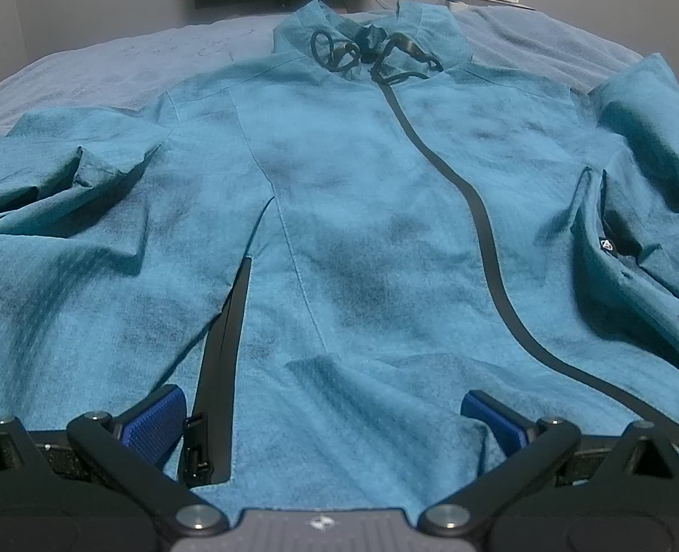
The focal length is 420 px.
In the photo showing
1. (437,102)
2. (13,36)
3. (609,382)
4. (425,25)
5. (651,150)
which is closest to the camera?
(609,382)

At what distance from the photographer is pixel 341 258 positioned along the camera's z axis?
0.272 metres

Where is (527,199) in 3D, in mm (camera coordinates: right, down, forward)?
(148, -61, 305)

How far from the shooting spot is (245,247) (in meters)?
0.278

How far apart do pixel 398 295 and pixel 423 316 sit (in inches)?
0.81

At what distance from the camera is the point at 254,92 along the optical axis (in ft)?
1.513

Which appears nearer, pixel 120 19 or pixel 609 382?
pixel 609 382

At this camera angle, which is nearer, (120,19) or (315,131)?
(315,131)

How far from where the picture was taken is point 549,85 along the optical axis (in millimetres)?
529

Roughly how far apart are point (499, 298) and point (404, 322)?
7.5 centimetres

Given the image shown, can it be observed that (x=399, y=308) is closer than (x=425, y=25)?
Yes

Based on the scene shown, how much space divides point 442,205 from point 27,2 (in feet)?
8.382

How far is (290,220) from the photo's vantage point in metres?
0.286

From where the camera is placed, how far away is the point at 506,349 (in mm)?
248

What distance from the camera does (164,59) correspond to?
66.5 cm

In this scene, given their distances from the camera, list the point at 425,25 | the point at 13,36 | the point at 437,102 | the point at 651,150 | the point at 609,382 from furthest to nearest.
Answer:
the point at 13,36, the point at 425,25, the point at 437,102, the point at 651,150, the point at 609,382

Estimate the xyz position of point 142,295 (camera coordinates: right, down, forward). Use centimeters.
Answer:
(-11.9, 1.1, 23.5)

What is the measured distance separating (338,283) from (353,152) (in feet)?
0.483

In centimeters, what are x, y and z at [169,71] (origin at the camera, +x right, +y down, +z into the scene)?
(-27.7, -34.5, 60.0)

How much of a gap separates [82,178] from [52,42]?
91.89 inches

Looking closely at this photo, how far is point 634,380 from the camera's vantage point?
0.694ft

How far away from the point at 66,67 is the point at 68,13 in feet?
4.803

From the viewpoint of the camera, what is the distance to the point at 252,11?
1.655 metres
